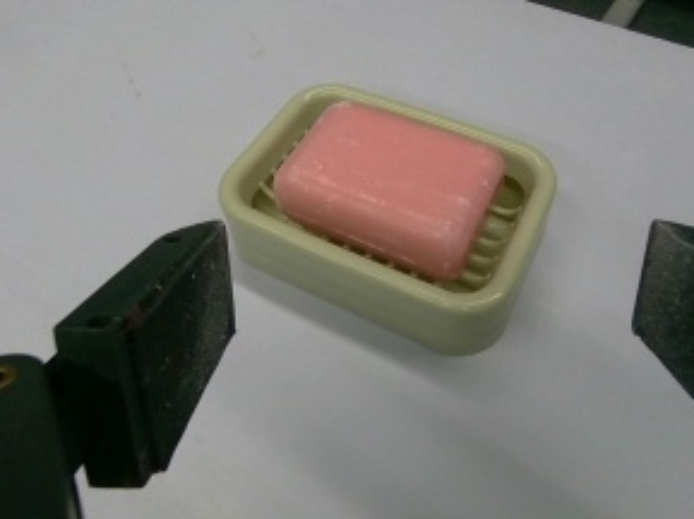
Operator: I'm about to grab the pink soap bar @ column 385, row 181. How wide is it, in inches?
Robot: About 2.9 inches.
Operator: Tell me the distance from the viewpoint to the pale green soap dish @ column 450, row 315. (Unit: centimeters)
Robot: About 17.6 centimeters.
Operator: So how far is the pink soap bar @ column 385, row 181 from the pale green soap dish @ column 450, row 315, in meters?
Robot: About 0.053 meters.
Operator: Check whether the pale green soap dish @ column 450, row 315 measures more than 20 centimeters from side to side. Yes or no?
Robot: No.
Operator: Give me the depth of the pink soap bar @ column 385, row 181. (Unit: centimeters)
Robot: About 19.0 centimeters.
